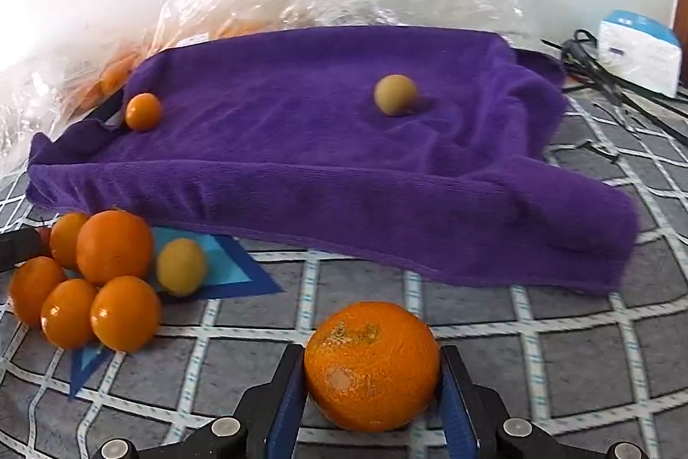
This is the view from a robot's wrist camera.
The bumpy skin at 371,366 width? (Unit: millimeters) 39mm
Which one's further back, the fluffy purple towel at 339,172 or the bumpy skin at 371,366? the fluffy purple towel
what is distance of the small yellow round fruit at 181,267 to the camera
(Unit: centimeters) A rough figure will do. 15cm
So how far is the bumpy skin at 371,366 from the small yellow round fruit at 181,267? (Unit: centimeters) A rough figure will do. 10cm
